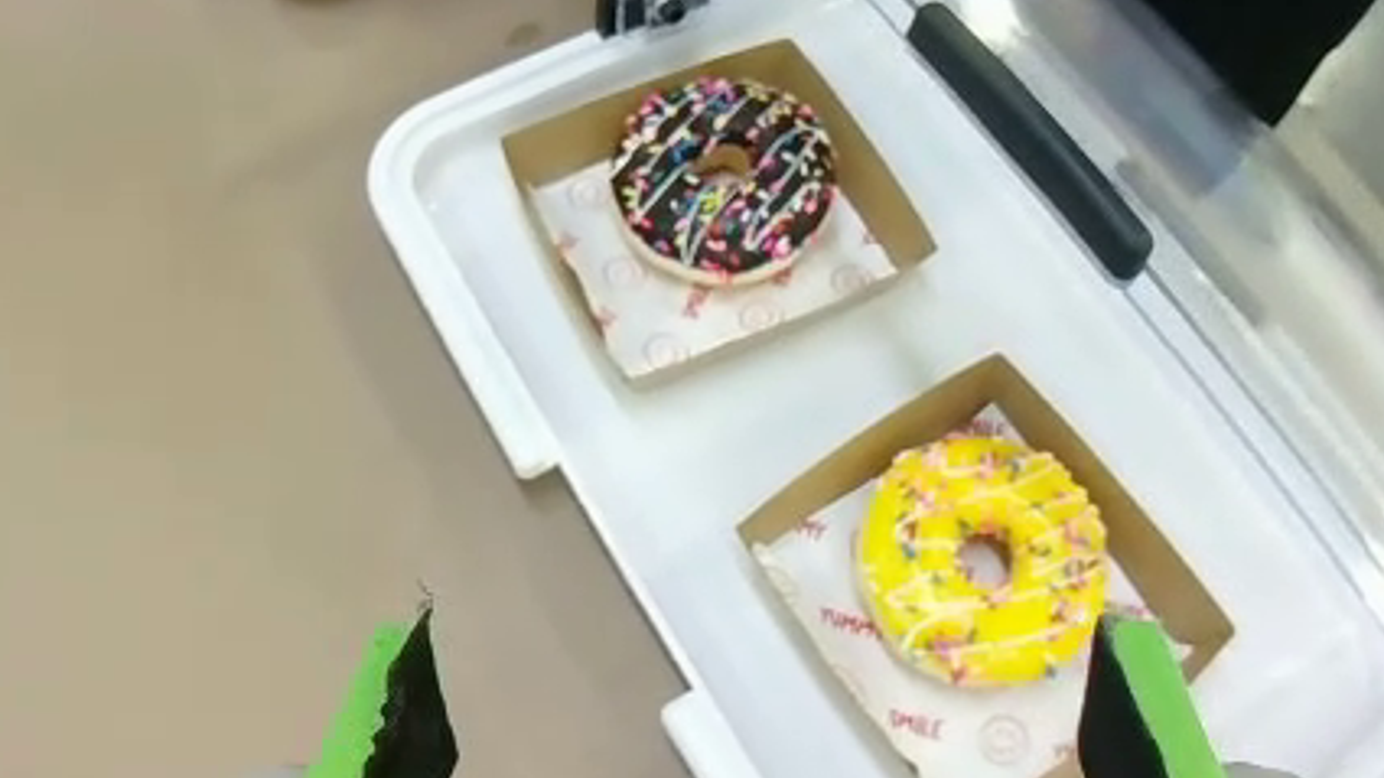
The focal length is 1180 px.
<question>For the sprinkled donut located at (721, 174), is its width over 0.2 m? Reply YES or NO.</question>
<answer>NO</answer>
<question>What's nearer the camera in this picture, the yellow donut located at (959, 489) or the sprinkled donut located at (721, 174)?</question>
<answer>the yellow donut</answer>
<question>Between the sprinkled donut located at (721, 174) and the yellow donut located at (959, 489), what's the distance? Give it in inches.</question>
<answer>6.7 in</answer>
